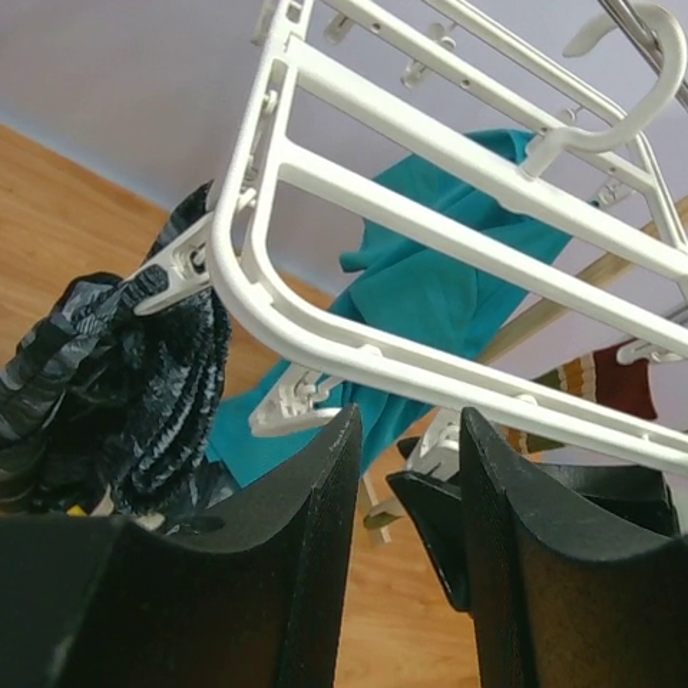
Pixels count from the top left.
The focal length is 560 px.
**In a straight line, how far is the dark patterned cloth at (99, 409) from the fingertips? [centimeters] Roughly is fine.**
25 cm

